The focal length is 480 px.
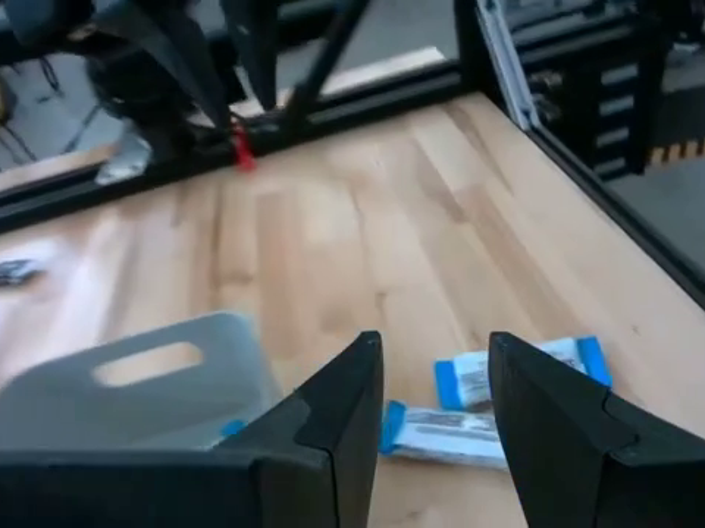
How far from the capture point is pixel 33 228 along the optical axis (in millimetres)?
557

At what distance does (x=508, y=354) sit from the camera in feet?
0.29

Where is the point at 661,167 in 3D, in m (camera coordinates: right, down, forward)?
(1.082, -0.338, 1.572)

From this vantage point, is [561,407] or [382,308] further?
[382,308]

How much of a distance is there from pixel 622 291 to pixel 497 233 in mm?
102

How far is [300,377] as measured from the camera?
309 mm

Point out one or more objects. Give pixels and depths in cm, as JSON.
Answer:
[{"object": "blue bars", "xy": [470, 382], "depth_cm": 25.6}]

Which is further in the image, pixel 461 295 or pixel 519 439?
pixel 461 295

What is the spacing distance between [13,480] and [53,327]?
0.44m

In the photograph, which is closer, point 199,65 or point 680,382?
point 680,382

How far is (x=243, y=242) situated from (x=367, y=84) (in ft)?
0.91

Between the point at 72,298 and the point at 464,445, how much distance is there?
1.217 feet

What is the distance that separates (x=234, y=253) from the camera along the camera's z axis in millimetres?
428

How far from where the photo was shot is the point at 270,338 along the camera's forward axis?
13.49 inches

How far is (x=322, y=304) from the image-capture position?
35.3 centimetres

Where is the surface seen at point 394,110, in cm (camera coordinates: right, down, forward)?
(4.9, -17.6, 54.6)

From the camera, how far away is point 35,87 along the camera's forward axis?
4.17 m

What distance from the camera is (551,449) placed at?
0.232 feet
